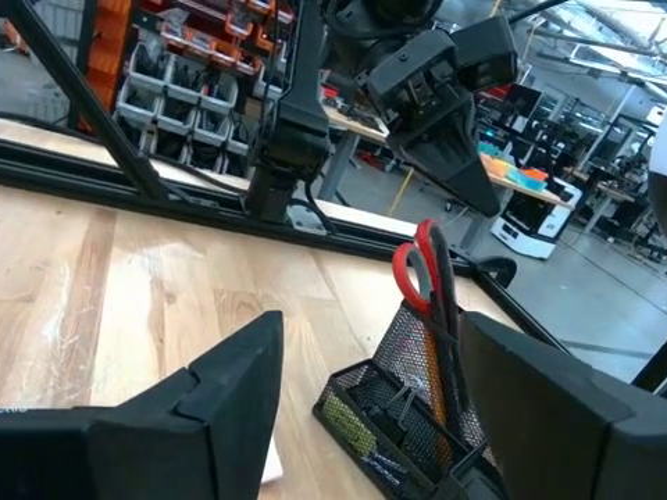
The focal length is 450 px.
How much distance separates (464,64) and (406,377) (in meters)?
0.24

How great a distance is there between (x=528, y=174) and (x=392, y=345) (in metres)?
2.74

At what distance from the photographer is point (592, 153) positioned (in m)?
4.50

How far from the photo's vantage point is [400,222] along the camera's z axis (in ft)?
2.74

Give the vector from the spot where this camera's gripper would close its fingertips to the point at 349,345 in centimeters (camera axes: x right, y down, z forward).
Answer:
(0.7, 7.5, 33.3)

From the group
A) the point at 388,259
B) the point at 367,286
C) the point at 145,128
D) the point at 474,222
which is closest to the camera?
the point at 367,286

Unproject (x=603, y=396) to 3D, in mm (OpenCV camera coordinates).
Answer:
(39, 21, 64)

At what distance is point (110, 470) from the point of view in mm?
37

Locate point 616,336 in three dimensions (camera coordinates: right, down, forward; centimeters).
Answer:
(196.3, 60.3, 312.5)

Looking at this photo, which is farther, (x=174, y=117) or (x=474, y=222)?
(x=474, y=222)

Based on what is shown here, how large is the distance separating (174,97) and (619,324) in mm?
3410

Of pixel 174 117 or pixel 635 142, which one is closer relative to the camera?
pixel 174 117

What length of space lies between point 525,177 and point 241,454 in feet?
9.65

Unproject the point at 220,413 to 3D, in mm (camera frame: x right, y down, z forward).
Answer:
(-16, 23, 62)

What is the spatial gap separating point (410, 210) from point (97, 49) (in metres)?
2.54

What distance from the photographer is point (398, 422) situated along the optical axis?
341mm

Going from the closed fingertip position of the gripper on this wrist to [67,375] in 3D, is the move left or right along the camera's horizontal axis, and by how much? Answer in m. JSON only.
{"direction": "left", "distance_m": 0.181}

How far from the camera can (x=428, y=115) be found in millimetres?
310

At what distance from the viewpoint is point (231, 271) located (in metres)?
0.47

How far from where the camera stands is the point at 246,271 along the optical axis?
19.08 inches

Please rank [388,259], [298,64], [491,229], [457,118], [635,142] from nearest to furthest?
[457,118]
[298,64]
[388,259]
[491,229]
[635,142]

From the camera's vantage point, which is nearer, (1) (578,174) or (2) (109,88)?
(2) (109,88)

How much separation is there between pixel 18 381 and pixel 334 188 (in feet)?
8.14

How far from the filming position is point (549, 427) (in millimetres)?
70

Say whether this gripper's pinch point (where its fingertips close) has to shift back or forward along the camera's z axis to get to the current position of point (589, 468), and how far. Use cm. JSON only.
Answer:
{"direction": "back", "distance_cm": 4.8}

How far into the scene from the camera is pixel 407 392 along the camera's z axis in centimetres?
34.3

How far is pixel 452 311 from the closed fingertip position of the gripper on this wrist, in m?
0.24
